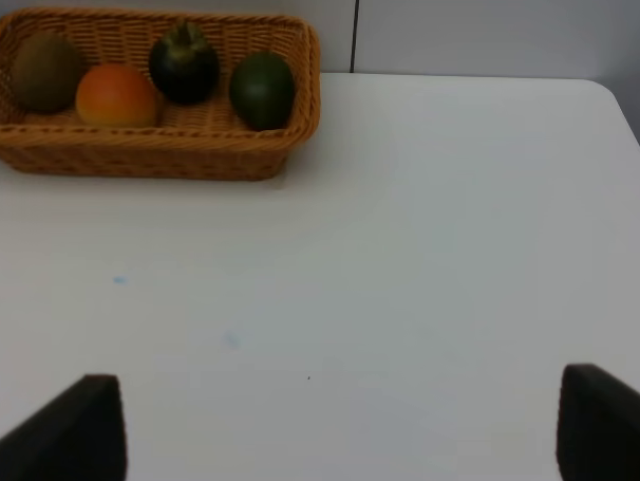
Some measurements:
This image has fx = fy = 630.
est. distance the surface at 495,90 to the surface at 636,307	288 millimeters
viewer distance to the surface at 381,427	405 millimeters
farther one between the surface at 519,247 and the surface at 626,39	the surface at 626,39
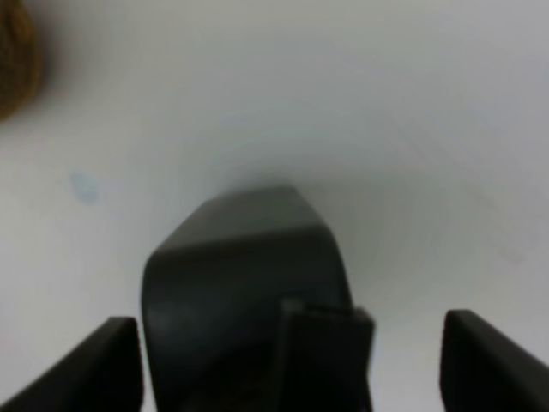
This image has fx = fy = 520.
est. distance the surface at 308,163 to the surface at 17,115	101 millimeters
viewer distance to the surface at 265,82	179 millimeters
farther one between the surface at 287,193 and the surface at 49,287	the surface at 49,287
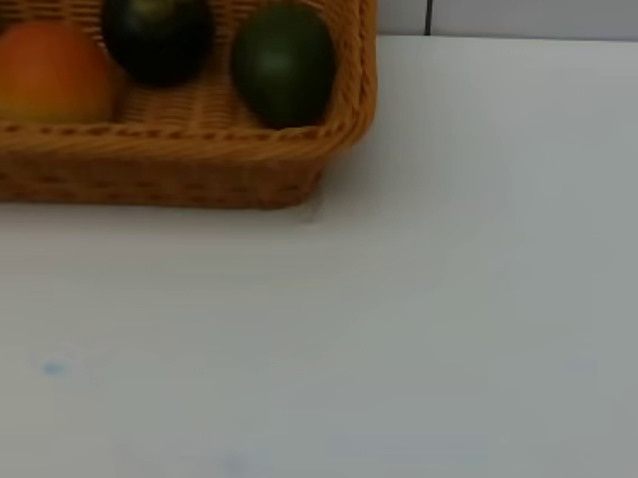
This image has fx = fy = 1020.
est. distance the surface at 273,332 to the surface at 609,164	231 millimeters
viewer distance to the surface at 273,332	502 millimeters
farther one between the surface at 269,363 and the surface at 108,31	the surface at 108,31
